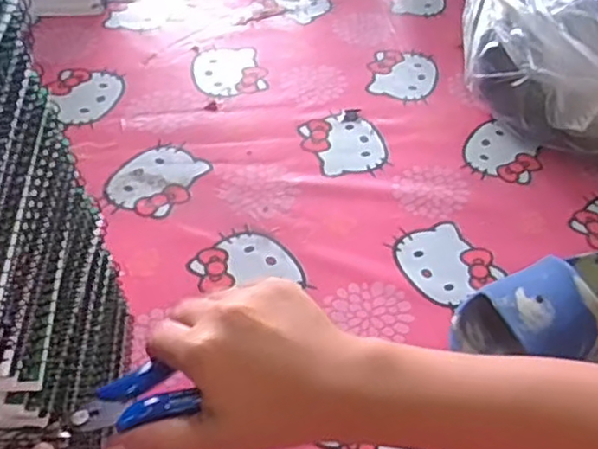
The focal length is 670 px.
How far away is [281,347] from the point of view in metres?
0.32

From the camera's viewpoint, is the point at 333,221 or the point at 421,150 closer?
the point at 333,221

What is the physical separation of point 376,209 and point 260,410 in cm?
28.1

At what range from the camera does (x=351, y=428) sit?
327 millimetres

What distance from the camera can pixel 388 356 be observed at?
0.33 meters

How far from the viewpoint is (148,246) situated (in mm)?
547

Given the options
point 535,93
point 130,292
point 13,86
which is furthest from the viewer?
point 535,93

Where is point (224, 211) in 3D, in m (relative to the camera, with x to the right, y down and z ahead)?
(-0.061, -0.011, 0.568)

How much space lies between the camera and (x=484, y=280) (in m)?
0.52

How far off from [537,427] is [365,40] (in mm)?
511

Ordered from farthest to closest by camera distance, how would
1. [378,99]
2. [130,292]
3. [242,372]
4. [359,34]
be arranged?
[359,34] > [378,99] > [130,292] > [242,372]

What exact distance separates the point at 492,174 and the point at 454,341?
0.19m

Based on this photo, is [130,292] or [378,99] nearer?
[130,292]

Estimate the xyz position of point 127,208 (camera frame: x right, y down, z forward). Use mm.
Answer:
(-142, -13, 570)

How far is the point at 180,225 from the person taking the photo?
0.56 metres

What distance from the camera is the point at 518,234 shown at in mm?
554

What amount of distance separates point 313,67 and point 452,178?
20.4 cm

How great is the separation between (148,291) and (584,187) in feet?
1.27

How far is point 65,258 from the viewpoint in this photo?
352 millimetres

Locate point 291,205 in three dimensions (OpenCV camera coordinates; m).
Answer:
(-0.006, -0.017, 0.573)

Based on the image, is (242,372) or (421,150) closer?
(242,372)

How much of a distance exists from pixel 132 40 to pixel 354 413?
53.3cm

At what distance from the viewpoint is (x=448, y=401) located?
1.049 feet
